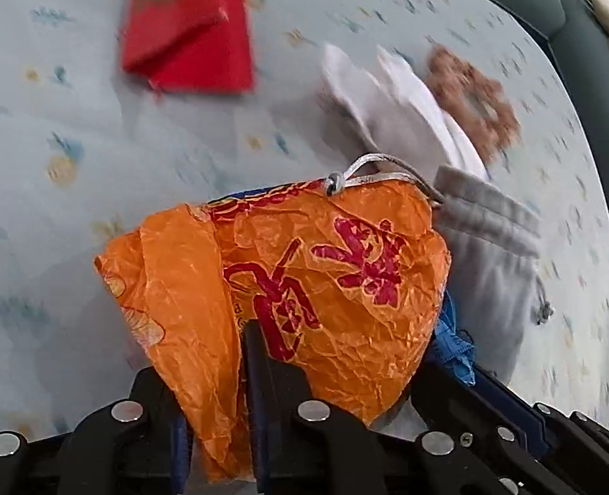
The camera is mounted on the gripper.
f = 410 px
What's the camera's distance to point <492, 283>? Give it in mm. 159 millimetres
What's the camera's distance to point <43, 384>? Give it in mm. 102 millimetres
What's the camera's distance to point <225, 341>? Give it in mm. 101 millimetres
